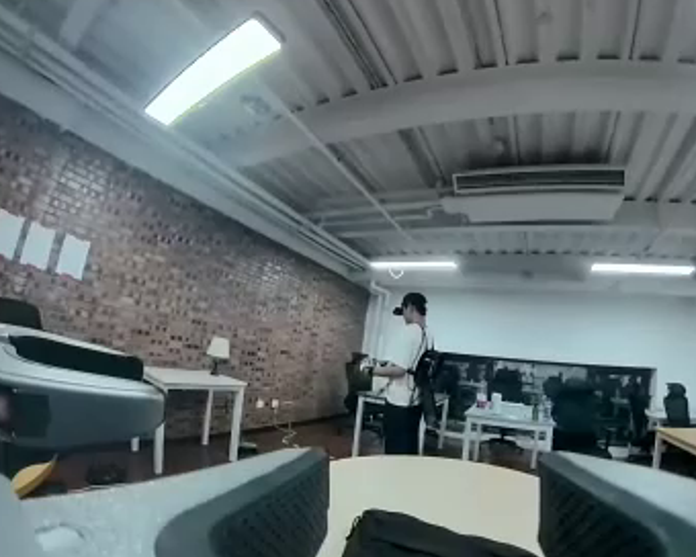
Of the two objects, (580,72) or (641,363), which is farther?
(641,363)

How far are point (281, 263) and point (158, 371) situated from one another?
1945 mm

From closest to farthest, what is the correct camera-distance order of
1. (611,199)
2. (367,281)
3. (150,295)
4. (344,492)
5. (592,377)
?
(344,492)
(611,199)
(150,295)
(592,377)
(367,281)

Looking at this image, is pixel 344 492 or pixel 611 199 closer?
pixel 344 492

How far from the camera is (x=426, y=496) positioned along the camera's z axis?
83.5cm

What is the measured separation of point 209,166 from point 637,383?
18.375 feet

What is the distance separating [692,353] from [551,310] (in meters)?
2.302

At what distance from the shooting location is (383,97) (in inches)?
78.21

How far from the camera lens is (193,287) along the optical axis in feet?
9.997

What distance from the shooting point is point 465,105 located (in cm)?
164.1

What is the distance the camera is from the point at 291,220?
140.88 inches

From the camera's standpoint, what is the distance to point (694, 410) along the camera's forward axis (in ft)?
7.568

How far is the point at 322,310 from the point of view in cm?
466.5

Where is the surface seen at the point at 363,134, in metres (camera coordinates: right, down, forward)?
(0.077, -1.031, 2.139)

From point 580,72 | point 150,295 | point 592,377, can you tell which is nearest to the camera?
point 580,72

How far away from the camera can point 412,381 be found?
2.042m

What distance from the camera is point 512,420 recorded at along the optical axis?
2151 millimetres

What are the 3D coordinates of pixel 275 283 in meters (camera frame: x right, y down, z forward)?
(-0.903, 0.059, 3.930)

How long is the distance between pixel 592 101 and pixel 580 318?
11.927ft

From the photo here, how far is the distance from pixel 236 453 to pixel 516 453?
344.5 cm

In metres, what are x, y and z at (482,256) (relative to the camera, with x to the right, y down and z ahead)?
(2.019, -0.351, 4.394)

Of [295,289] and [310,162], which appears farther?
[295,289]

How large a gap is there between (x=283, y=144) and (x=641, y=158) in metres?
2.962
